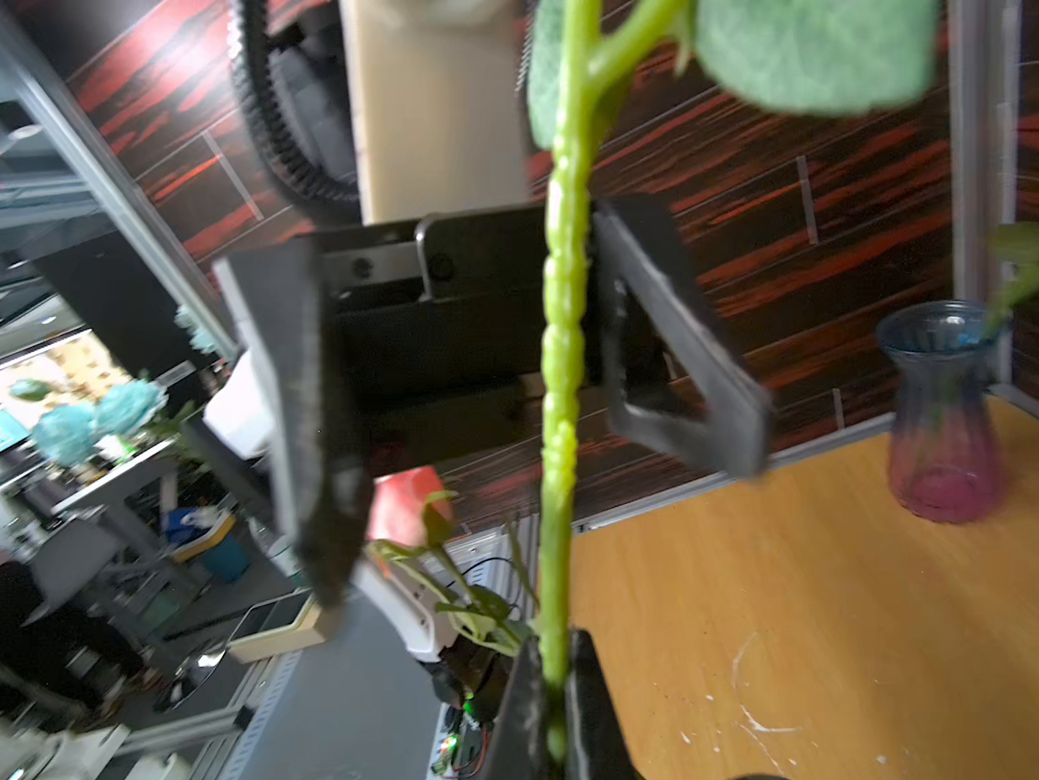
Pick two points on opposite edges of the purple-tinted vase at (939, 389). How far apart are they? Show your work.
Physical span ≈ 23.4 cm
Opposite edges: (933, 302), (950, 522)
Span in pixels = sqrt((950 - 933)^2 + (522 - 302)^2) = 221 px
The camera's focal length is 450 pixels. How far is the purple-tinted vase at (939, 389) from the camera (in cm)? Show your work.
Distance from the camera = focal length * physical span / span in pixels = 450 * 23.4 / 221 = 47.6 cm
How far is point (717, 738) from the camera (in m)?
0.455
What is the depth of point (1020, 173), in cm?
51.8
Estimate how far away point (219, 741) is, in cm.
74.5
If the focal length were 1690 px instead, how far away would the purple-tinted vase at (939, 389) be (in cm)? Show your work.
Distance from the camera = focal length * physical span / span in pixels = 1690 * 23.4 / 221 = 178.9 cm
